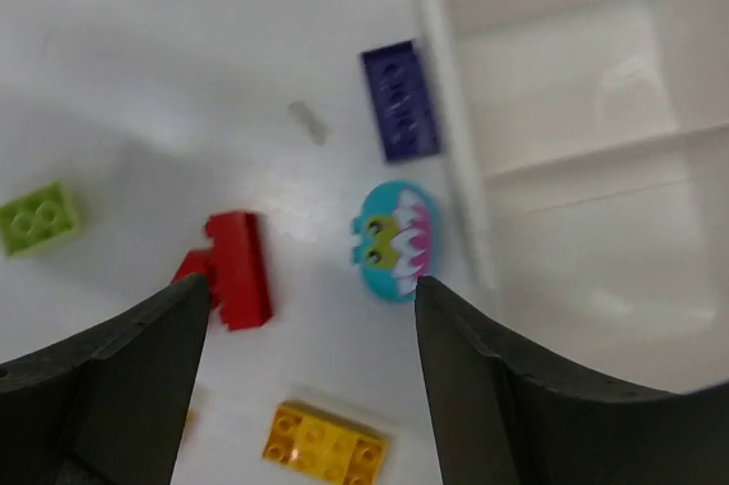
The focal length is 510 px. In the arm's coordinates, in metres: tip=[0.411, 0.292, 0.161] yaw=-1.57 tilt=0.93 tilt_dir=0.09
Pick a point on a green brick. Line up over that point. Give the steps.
Green brick: pixel (40, 218)
Spot straight below the gripper: (350, 268)
Gap right in the image: about -0.177 m
Gap up in the image: about 0.028 m
Image right, in the arm's axes = (cos(yaw), sin(yaw)) = (cos(-1.57), sin(-1.57)) = (0.001, -1.000)
Image up, in the arm's axes = (-sin(yaw), cos(yaw)) = (1.000, 0.001)
Move = gap right * image right + gap up * image up = -0.177 * (0.001, -1.000) + 0.028 * (1.000, 0.001) = (0.028, 0.177) m
Goal = tip + move = (0.411, 0.292) + (0.028, 0.177) = (0.439, 0.469) m
Distance to move = sqrt(0.028^2 + 0.177^2) = 0.179 m
Already lined up (within 0.02 m)? 0.179 >= 0.02, so no
